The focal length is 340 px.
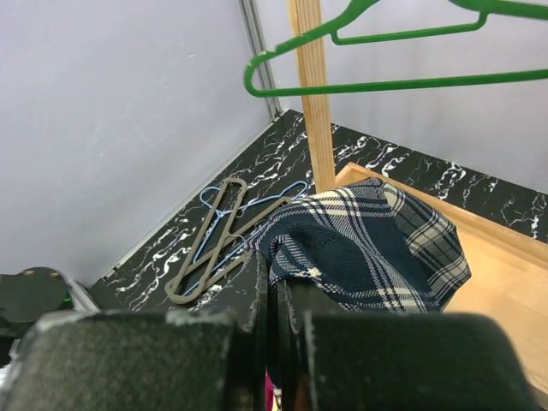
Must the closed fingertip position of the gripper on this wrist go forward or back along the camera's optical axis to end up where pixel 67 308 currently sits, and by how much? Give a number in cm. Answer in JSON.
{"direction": "forward", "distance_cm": 17.9}

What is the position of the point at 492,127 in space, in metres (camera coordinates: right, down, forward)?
(0.426, -0.162, 0.656)

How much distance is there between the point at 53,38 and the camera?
1.861 ft

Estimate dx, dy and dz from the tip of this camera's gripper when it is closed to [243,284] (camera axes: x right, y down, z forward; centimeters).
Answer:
(-0.8, 0.3, -5.1)

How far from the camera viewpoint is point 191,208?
2.803ft

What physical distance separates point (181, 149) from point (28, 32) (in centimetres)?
38.3

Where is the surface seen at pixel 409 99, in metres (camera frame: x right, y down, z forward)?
(0.291, -0.241, 0.734)

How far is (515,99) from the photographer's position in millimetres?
591

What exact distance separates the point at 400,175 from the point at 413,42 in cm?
28.6

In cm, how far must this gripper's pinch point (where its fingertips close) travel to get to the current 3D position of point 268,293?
4.3

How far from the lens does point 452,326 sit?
0.110 ft

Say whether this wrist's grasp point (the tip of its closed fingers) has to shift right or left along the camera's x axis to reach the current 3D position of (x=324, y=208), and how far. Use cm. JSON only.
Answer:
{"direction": "right", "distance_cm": 2.3}

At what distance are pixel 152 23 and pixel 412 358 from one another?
2.634 ft

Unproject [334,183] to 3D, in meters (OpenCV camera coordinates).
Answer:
(0.117, -0.052, 0.689)

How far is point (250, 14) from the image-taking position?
82.2 centimetres

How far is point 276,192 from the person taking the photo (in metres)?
0.830

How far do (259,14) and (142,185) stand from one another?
1.685 feet

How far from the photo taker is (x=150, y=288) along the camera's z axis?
73.1cm

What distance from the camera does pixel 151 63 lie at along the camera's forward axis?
0.710 m

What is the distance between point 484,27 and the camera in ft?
1.783

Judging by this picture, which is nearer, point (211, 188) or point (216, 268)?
point (216, 268)

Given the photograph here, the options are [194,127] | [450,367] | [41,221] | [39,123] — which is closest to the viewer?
[450,367]

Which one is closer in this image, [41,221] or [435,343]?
[435,343]

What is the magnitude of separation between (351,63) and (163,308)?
677 millimetres

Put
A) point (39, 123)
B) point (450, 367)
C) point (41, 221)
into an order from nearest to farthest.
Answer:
point (450, 367)
point (39, 123)
point (41, 221)

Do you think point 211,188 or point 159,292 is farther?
point 211,188

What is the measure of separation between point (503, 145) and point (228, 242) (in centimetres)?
61.0
